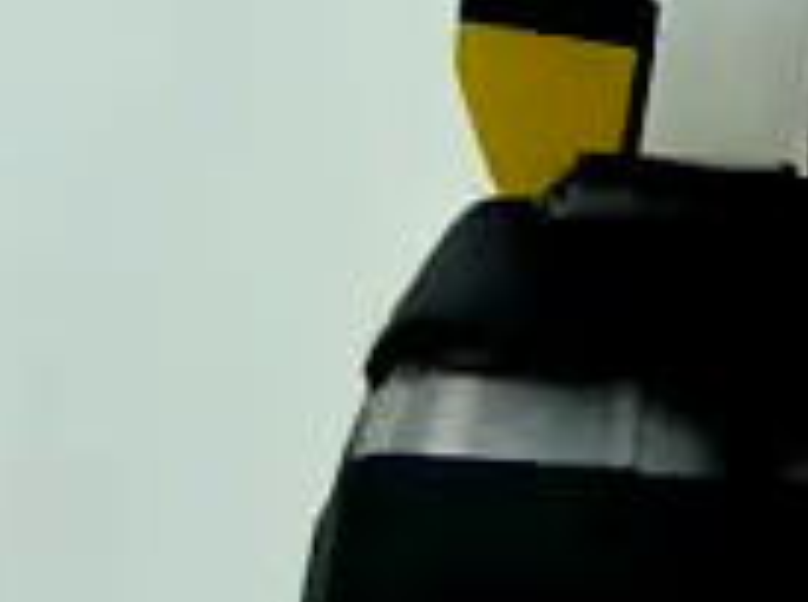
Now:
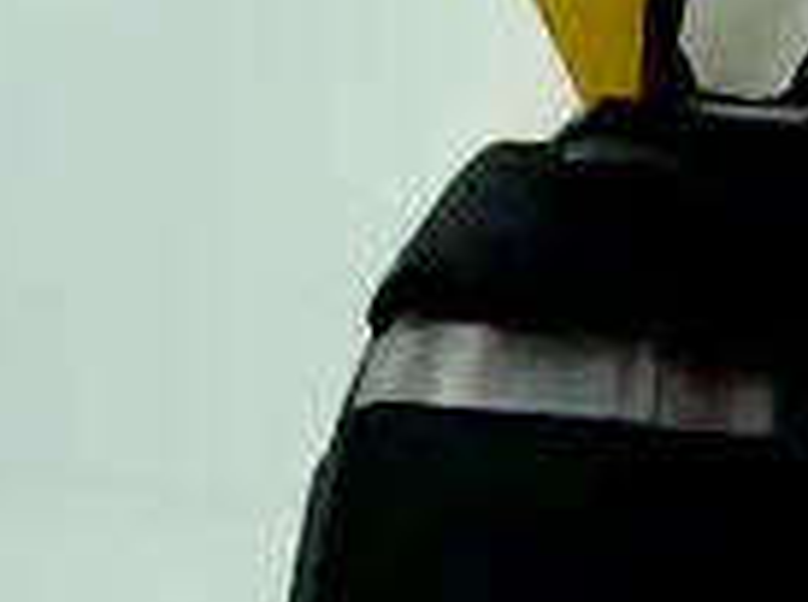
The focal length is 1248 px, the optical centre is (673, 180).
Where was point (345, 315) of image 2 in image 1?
[352, 371]
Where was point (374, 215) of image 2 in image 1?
[376, 268]
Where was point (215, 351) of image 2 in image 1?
[224, 402]
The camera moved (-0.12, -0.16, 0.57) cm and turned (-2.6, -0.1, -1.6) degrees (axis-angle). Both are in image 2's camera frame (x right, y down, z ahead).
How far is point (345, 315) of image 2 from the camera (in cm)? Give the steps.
Same point in image 1: (352, 371)
Lens distortion: too large to triangulate
Estimated depth ≈ 16.8 cm
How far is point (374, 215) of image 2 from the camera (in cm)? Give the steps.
Same point in image 1: (376, 268)
Lens distortion: small
Corrected for the turn = (376, 268) rotated by (2.6, 0.1, 1.6) degrees = (377, 203)
Shift in y = 203 − 215 = -12 px
Pixels from centre = 203 − 180 = 23 px
Depth = (focal length × move down − pixels from centre × move ahead) ÷ shift = (1248 × (-0.16) − 23 × 0.57) ÷ (-12) = (-199.68 − 13.11) ÷ (-12) = -212.79 ÷ (-12) = 17.7 cm
